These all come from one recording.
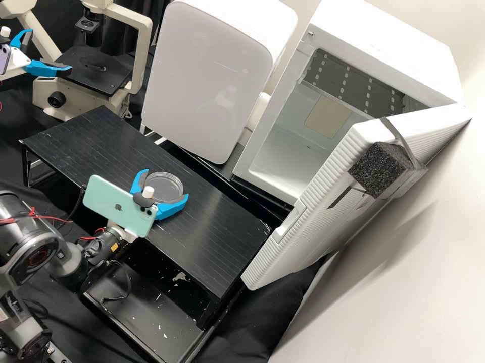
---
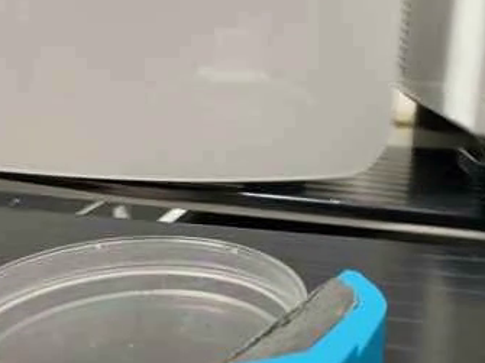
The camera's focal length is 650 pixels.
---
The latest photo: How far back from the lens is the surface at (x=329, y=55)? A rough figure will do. 14 in.
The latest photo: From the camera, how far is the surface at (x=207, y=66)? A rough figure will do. 14 in.
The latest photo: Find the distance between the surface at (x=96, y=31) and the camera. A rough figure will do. 14 in.
